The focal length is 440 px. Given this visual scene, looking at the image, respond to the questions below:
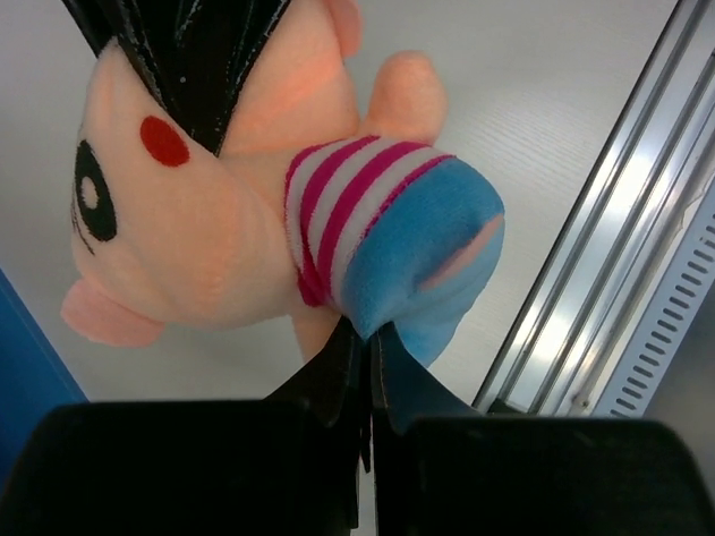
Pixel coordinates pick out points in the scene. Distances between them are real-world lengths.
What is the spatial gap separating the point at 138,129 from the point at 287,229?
48mm

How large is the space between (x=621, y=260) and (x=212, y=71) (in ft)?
1.204

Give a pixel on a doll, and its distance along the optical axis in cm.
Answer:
(222, 222), 12.0 cm

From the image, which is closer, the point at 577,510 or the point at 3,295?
the point at 577,510

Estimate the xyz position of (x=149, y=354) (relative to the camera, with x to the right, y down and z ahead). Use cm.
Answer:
(-18.6, 7.7, 39.5)

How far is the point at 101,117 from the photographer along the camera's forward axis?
110 mm

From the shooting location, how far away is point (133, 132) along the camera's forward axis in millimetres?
111

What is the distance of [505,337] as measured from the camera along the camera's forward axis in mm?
381

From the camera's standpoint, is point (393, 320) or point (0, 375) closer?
point (393, 320)

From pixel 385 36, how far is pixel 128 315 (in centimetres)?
33.0

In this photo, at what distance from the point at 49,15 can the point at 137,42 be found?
392 millimetres

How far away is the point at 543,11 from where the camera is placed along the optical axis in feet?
1.208

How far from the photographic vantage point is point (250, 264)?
5.03 inches

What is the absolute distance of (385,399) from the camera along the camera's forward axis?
78 millimetres

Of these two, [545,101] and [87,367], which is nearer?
[545,101]

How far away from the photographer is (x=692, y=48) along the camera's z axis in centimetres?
36.3

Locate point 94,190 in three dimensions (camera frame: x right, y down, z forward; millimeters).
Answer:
(-68, -20, 115)

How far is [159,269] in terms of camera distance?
0.401 ft
